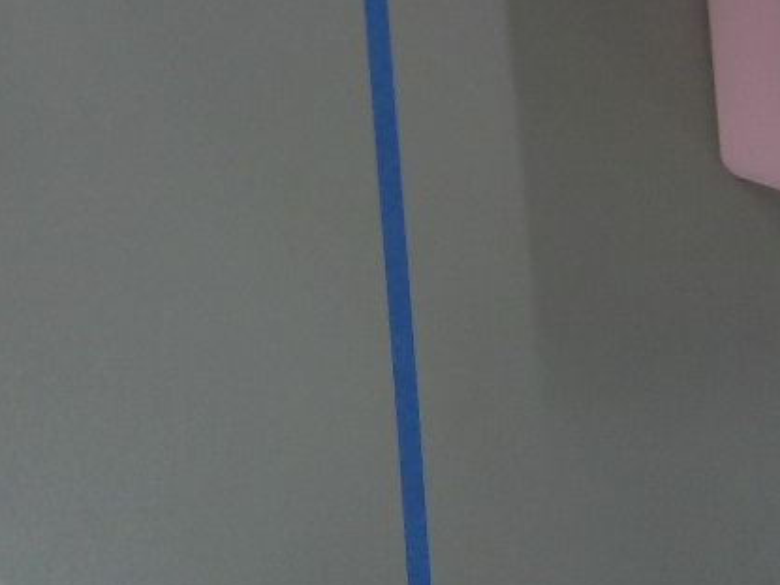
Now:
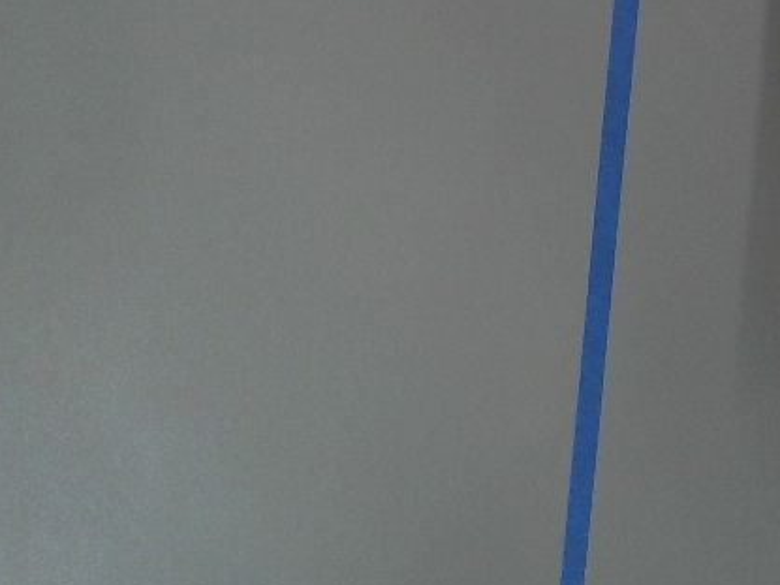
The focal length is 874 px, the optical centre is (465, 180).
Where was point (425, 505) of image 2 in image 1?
[326, 497]
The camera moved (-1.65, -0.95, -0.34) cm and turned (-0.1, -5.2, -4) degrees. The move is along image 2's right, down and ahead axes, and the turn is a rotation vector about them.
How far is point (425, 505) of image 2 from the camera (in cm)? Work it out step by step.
Match in image 1: (326, 497)
Lens distortion: small
Corrected for the turn = (326, 497) rotated by (0.1, 5.2, 4) degrees = (385, 484)
Disparity in x = 385 - 425 = -40 px
Pixels from centre = 385 - 465 = -80 px
Depth = (focal length × move right - pixels from centre × move ahead) / disparity = (874 × (-1.65) - (-80) × (-0.34)) / (-40) = (-1442.1 - 27.2) / (-40) = -1469.3 / (-40) = 36.7 cm
